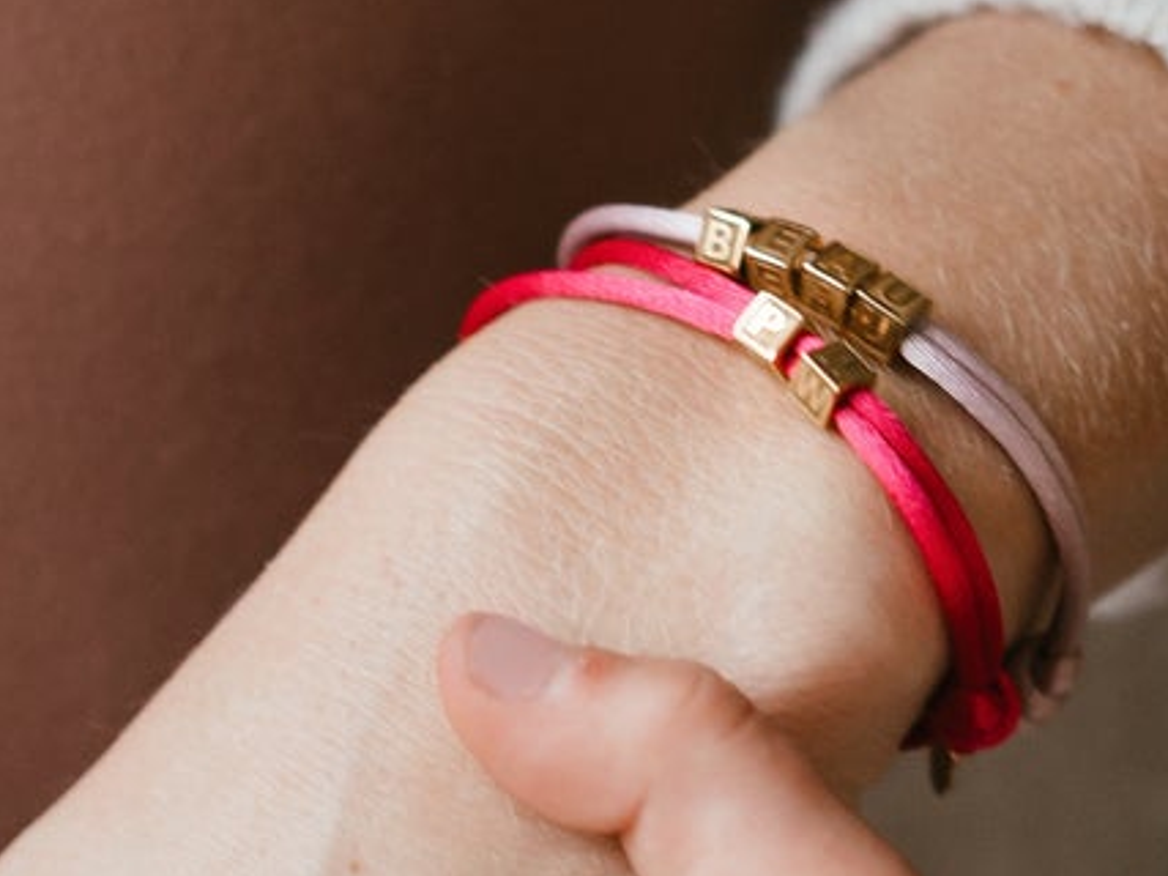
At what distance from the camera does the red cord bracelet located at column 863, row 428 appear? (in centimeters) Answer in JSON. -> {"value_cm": 38.7}
